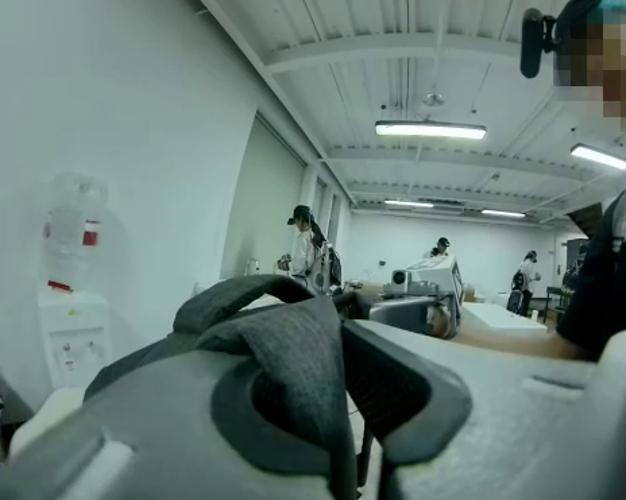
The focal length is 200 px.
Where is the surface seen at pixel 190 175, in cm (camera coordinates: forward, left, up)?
(130.5, 88.3, 50.7)

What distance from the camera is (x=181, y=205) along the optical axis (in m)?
1.284

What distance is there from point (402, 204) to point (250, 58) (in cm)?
396.4

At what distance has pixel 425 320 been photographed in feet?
0.644

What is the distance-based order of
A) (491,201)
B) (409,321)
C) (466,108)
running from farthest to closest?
1. (491,201)
2. (466,108)
3. (409,321)

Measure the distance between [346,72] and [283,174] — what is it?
5.155ft

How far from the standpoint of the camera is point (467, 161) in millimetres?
2438

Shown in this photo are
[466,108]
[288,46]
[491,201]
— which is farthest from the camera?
[491,201]

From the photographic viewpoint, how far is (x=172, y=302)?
4.283 feet

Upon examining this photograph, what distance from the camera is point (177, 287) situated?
1340mm

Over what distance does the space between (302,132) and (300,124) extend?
0.327 meters

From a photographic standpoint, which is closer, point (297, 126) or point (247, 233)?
point (247, 233)

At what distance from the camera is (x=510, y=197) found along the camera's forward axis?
319.8 cm

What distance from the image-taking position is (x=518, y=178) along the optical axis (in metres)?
2.531

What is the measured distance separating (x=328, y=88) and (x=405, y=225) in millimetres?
3439

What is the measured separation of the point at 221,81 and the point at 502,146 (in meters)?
3.568

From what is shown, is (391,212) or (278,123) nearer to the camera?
(278,123)

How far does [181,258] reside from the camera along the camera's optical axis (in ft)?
4.417

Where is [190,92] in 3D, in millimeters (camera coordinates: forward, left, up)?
(1097, 901, 1078)

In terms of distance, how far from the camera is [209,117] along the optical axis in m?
1.312

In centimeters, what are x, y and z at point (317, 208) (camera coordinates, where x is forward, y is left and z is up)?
(415.0, -9.0, 86.4)

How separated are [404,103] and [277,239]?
2383 millimetres

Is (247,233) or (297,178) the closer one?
(247,233)
